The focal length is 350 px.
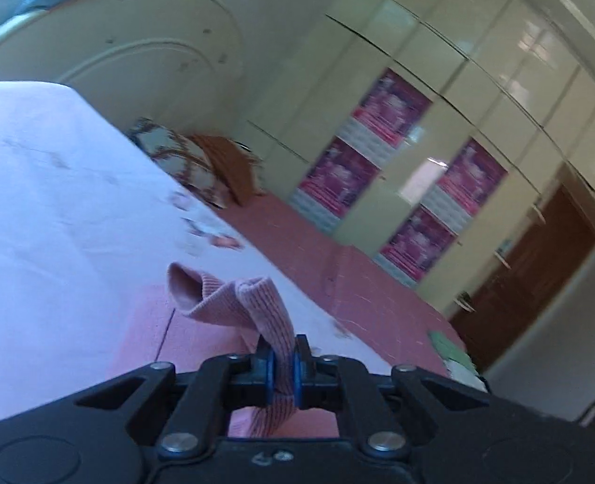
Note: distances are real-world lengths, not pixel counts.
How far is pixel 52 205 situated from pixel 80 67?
685 mm

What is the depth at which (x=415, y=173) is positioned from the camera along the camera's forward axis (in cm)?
229.0

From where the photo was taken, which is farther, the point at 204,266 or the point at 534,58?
the point at 534,58

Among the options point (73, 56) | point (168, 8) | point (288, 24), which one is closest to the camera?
point (73, 56)

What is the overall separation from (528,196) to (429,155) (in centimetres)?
84.2

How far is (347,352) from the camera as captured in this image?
421 millimetres

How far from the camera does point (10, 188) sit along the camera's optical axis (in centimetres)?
23.5

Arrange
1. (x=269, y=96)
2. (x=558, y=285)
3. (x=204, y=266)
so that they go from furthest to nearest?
(x=558, y=285)
(x=269, y=96)
(x=204, y=266)

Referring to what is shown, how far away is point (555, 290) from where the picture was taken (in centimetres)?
278.8

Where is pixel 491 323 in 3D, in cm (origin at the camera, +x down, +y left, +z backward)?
(75.5, -186.4, -295.3)

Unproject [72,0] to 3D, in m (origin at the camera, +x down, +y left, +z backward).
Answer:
(-0.536, 0.476, -0.512)

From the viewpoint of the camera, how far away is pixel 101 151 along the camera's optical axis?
387 millimetres

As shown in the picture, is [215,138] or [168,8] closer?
[168,8]

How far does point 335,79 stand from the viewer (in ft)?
7.152

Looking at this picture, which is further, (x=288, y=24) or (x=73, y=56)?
(x=288, y=24)

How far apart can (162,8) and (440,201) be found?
2.086 meters

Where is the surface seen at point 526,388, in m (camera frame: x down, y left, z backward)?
(1.315, -2.150, -2.565)

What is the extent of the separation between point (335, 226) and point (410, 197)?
1.854ft

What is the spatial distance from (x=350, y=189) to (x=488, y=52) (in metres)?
1.449

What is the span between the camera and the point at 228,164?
5.038 feet

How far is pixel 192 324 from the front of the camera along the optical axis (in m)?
0.292

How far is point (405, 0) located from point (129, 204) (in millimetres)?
2437

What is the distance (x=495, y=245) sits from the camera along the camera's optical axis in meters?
2.344
